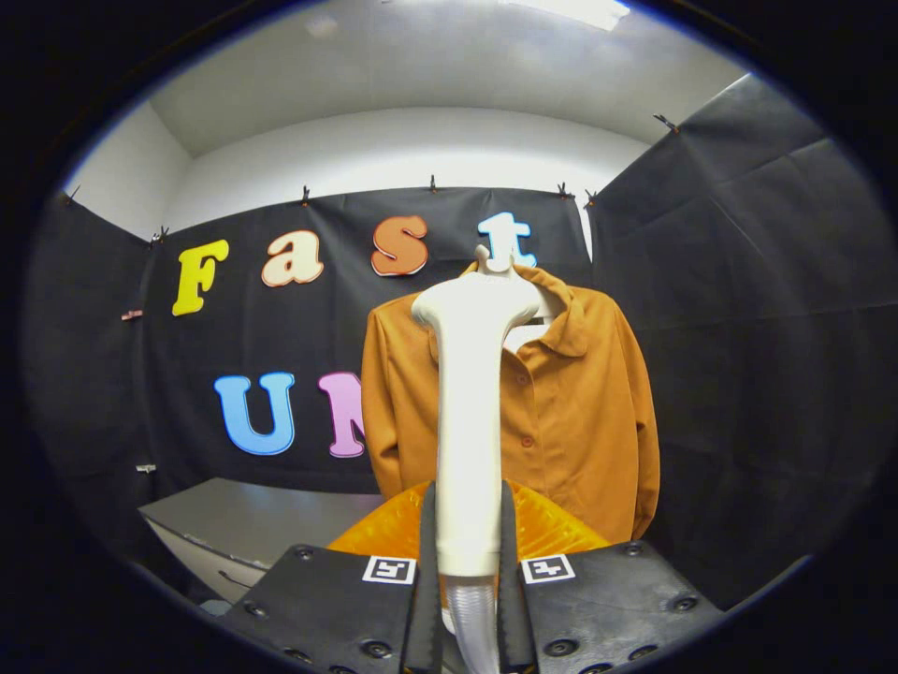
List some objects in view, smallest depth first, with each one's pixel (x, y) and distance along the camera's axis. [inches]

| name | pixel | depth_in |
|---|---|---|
| brown button-up shirt | [579, 430] | 16.2 |
| blue letter U | [231, 390] | 31.0 |
| black fabric curtain | [311, 330] | 35.3 |
| orange letter S | [400, 251] | 39.6 |

